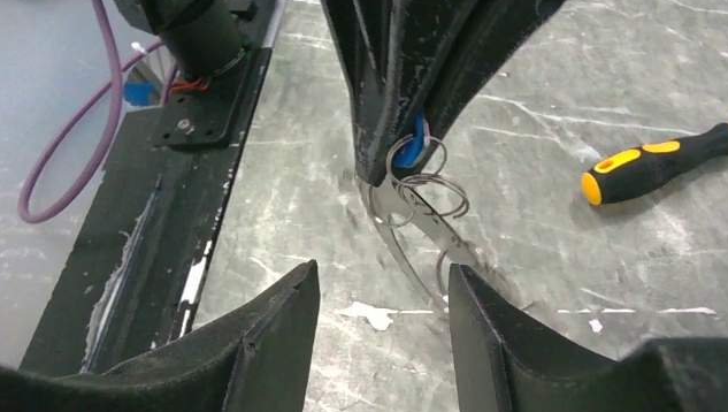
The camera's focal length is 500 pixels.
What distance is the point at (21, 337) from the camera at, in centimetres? Approximately 37.0 cm.
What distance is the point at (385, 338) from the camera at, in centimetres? Approximately 29.9 cm.
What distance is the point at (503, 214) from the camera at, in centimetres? Approximately 32.1 cm.
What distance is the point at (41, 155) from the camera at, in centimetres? Approximately 46.9 cm.
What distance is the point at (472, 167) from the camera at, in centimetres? Approximately 34.6 cm.
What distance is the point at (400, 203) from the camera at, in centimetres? Approximately 17.1 cm.
